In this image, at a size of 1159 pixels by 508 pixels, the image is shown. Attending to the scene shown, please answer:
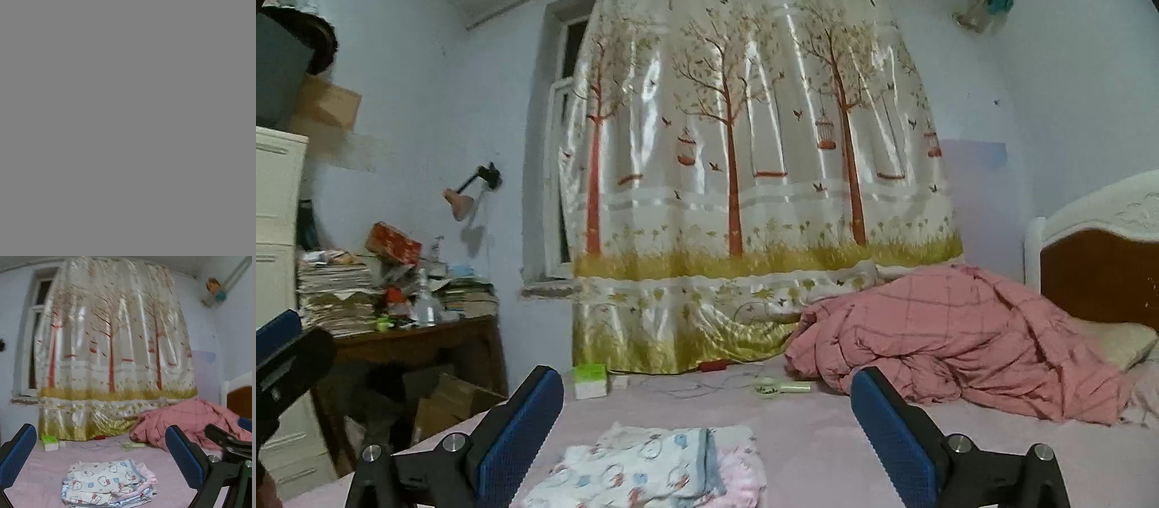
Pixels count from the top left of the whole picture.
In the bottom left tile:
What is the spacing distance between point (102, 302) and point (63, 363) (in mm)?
748

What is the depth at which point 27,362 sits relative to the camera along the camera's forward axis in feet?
4.29

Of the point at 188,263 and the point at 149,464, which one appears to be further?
the point at 188,263

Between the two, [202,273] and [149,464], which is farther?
[202,273]

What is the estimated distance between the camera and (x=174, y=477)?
575 millimetres

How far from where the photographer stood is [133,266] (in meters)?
1.39

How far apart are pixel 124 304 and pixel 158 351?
0.56 m

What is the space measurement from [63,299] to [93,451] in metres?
1.30

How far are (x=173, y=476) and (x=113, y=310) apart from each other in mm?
1425

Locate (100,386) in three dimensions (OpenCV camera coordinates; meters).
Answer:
(-0.213, 0.034, 1.242)

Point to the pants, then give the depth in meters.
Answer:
(109, 487), 0.365 meters

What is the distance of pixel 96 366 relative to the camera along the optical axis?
4.105 ft

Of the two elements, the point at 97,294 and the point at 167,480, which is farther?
the point at 97,294

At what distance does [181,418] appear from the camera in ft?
3.35

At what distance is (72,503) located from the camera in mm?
322

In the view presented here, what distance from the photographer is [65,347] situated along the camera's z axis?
112.2cm

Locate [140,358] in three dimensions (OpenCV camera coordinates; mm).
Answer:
(126, -200, 1284)

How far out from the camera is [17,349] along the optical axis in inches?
46.25
